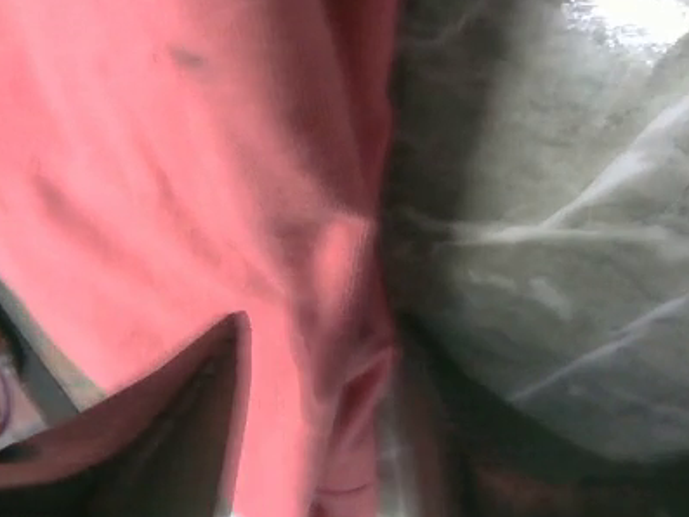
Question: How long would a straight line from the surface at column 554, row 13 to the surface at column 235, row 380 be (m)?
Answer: approx 0.084m

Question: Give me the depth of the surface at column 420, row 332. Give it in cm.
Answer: It's roughly 13.2cm from the lens.

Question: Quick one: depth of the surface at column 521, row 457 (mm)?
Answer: Maybe 74mm.

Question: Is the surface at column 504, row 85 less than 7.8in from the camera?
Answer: yep

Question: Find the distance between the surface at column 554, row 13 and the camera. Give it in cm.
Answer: About 9.2cm.

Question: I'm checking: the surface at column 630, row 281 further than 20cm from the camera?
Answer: nope

